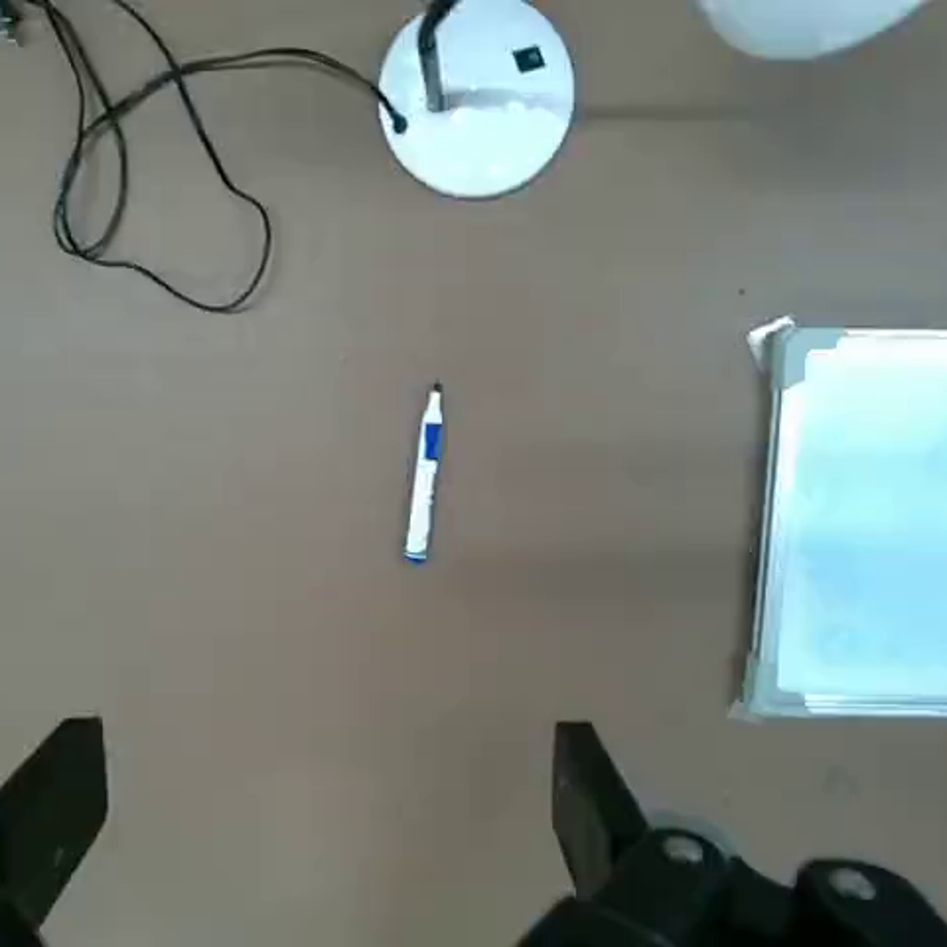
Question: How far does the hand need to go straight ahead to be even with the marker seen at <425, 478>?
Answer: Something like 43.2 cm.

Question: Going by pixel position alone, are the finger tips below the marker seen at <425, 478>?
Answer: Yep.

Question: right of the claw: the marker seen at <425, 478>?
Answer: Yep

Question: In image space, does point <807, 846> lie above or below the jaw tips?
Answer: In the photo, point <807, 846> is below the jaw tips.

